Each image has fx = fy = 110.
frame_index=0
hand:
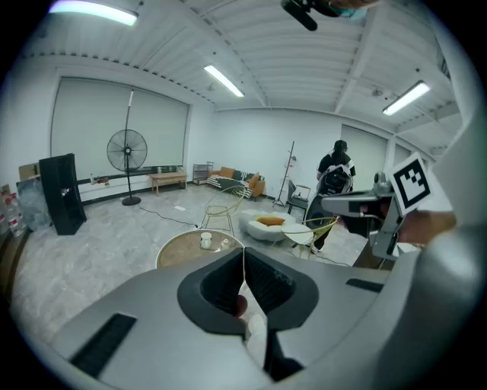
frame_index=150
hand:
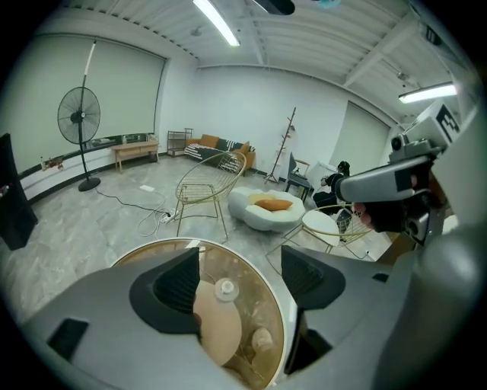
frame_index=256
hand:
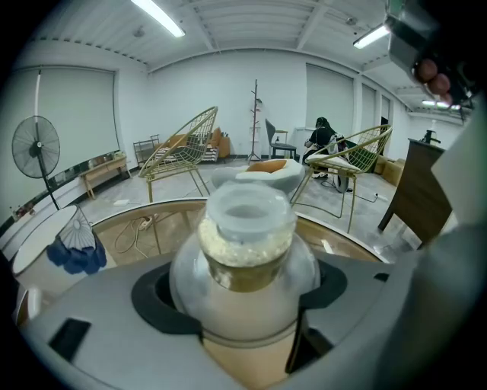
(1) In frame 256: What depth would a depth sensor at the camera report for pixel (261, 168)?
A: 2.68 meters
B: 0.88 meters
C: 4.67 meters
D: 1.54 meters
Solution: B
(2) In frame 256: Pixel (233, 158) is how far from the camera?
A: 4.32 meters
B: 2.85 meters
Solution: B
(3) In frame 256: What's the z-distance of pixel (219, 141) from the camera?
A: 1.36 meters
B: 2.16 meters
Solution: B
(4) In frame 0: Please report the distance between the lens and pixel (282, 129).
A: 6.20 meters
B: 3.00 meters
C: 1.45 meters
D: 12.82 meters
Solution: B
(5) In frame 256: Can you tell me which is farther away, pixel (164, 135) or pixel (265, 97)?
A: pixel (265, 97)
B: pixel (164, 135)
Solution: B
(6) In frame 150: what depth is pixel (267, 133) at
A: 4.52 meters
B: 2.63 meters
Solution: B
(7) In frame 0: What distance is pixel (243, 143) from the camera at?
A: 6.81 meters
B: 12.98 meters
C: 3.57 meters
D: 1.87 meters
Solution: C
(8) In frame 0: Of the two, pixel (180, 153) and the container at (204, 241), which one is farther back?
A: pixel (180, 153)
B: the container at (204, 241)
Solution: A
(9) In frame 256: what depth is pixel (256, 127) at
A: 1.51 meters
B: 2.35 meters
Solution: B
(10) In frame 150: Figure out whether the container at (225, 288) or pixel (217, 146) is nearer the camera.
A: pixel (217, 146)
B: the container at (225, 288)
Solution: B
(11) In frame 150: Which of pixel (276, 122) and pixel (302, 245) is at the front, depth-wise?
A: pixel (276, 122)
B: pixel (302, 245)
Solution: B
